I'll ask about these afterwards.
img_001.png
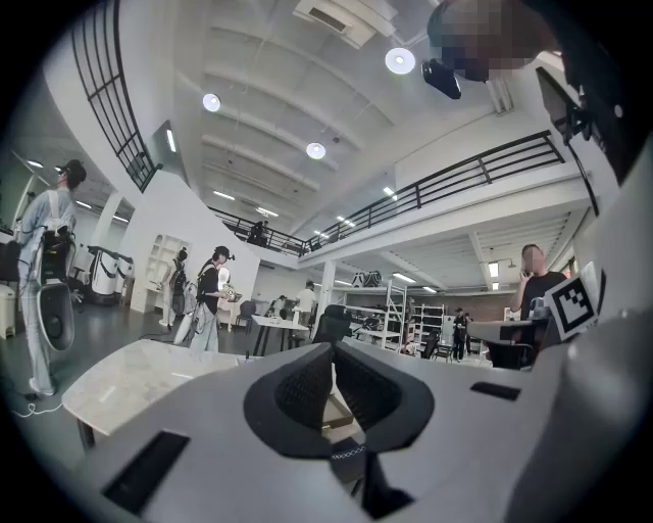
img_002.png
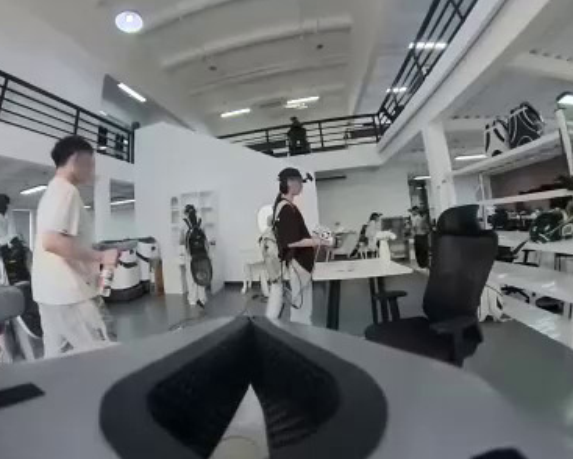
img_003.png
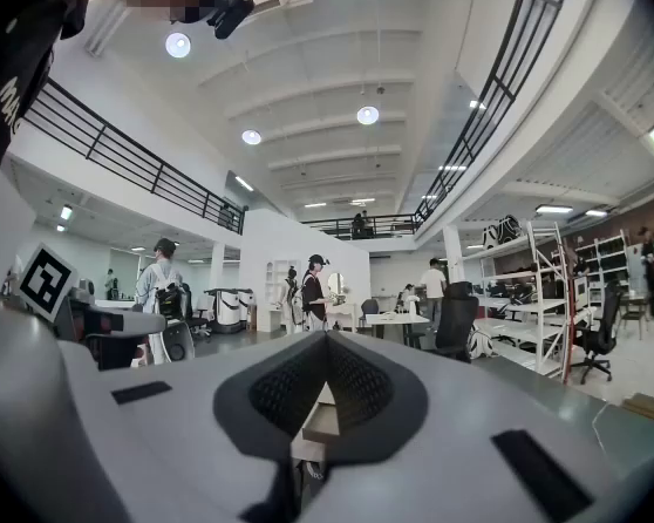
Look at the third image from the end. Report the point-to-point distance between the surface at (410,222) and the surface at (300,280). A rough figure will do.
About 538 cm.
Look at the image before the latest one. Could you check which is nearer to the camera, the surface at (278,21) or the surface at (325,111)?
The surface at (278,21) is nearer.
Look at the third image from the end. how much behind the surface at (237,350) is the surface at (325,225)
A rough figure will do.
Roughly 508 cm.
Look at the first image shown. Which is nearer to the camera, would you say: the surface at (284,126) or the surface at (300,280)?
That's the surface at (284,126).
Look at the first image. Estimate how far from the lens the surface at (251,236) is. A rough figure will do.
551 cm, roughly.
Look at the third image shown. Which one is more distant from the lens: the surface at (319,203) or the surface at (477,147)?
The surface at (319,203), by depth.
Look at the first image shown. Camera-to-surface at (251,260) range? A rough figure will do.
Looks like 416 cm.
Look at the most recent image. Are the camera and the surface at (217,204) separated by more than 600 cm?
No
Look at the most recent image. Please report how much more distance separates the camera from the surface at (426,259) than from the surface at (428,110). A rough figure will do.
297 cm.
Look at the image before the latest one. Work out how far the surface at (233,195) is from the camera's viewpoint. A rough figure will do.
Close to 430 cm.
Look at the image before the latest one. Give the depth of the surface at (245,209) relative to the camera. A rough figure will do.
432 cm from the camera.
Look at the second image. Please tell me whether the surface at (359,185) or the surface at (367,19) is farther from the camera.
Looks like the surface at (359,185).
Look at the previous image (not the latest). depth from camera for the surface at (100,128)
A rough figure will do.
I'd say 363 cm.
